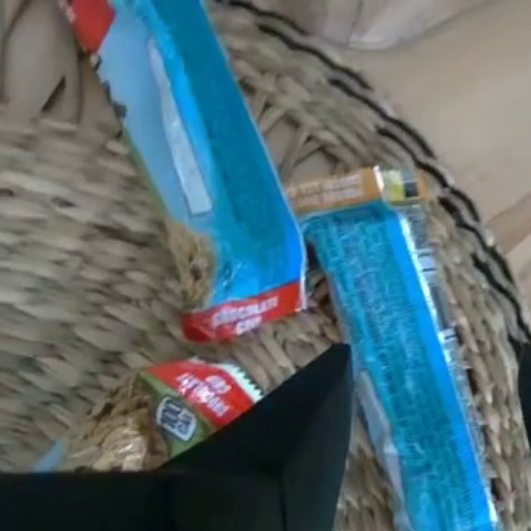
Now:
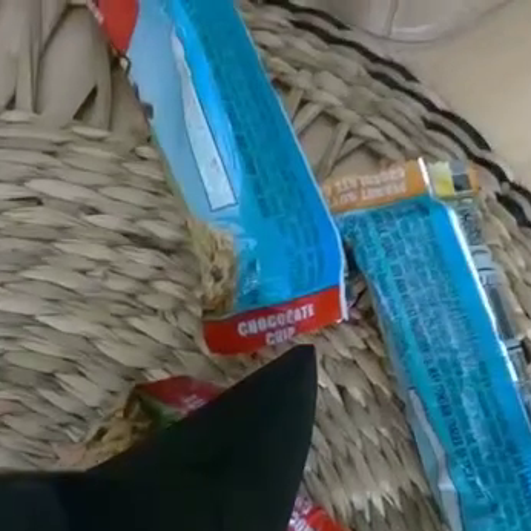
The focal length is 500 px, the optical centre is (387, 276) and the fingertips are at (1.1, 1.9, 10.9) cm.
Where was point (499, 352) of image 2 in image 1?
[438, 340]
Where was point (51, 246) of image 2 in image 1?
[25, 237]
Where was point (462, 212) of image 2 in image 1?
[412, 218]
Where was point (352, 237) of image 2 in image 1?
[314, 237]
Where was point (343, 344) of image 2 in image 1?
[301, 330]
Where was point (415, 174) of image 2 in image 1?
[371, 180]
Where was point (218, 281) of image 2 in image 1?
[198, 280]
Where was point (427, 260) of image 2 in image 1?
[380, 260]
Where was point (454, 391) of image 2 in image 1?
[400, 373]
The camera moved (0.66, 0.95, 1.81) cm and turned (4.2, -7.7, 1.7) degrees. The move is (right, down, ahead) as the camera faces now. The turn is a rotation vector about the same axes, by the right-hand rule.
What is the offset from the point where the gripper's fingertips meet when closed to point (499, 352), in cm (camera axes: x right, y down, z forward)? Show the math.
Same point in image 1: (438, 340)
Lens distortion: small
With the camera's turn undone = (438, 340) rotated by (-4.2, 7.7, -1.7) degrees = (511, 377)
Parallax in y = 377 - 352 = 25 px
Pixels from centre = 377 - 276 = 101 px
Depth = (focal length · move down - pixels from centre · move ahead) / parallax = (500 · 0.95 - 101 · 1.81) / 25 = (475 - 182.81) / 25 = 292.19 / 25 = 11.7 cm
Right of the camera = (x - centre x) · depth / focal length = (499 - 387) · 11.7 / 500 = 2.6 cm
Down from the camera = (y - centre y) · depth / focal length = (352 - 276) · 11.7 / 500 = 1.8 cm
Offset = (right, down, depth) - fingertips = (2.6, 1.8, 11.7) - (1.1, 1.9, 10.9) = (1.5, -0.1, 0.8) cm
Between the fingers? maybe
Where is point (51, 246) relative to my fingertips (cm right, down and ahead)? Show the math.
Same point in image 1: (25, 237)
Lens distortion: small
With the camera's turn undone = (25, 237) rotated by (-4.2, 7.7, -1.7) degrees = (119, 284)
Parallax in x = 119 - 51 = 68 px
Pixels from centre = 119 - 387 = -268 px
Depth = (focal length · move right - pixels from centre · move ahead) / parallax = (500 · 0.66 - (-268) · 1.81) / 68 = (330 - (-485.08)) / 68 = 815.08 / 68 = 12.0 cm
Right of the camera = (x - centre x) · depth / focal length = (51 - 387) · 12.0 / 500 = -8.1 cm
Down from the camera = (y - centre y) · depth / focal length = (246 - 276) · 12.0 / 500 = -0.7 cm
Offset = (right, down, depth) - fingertips = (-8.1, -0.7, 12.0) - (1.1, 1.9, 10.9) = (-9.2, -2.6, 1.1) cm
Between the fingers? no
